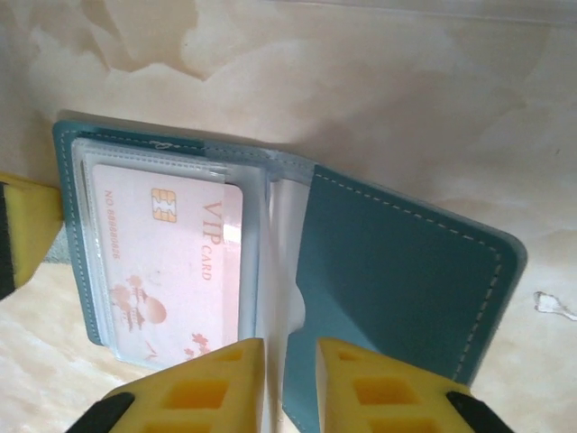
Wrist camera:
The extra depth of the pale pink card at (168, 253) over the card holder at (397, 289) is 1.4 in.
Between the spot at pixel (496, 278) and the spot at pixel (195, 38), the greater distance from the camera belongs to the spot at pixel (195, 38).
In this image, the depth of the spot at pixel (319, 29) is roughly 4.0 in.
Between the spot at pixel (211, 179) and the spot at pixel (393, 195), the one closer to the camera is the spot at pixel (393, 195).
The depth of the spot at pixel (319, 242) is 4.2 in.
